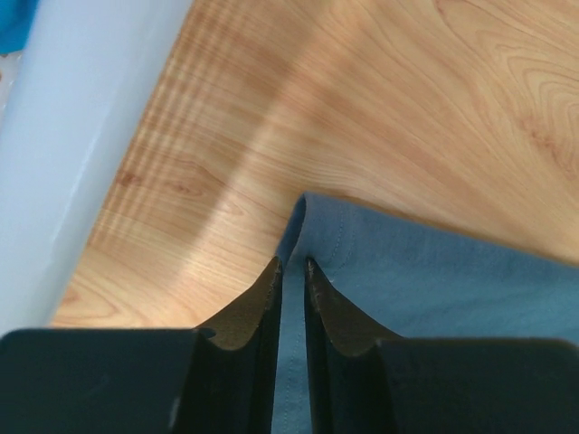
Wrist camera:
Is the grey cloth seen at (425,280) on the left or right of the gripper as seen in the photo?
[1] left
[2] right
2
